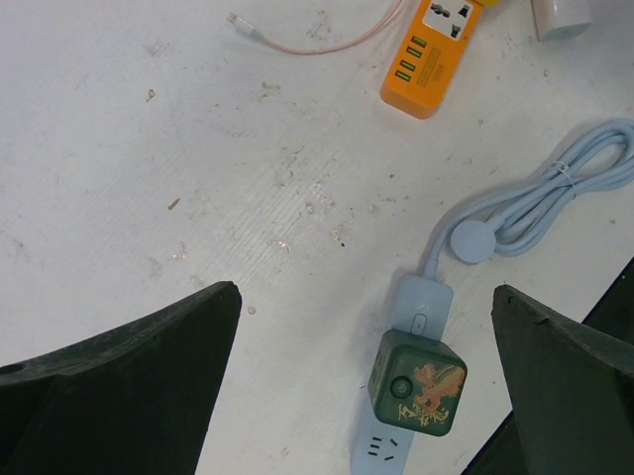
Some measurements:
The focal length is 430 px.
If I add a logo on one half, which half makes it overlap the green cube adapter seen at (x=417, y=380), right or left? right
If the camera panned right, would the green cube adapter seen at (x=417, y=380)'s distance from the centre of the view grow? no
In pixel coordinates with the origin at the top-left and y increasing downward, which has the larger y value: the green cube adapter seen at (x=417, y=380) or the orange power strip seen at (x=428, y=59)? the green cube adapter
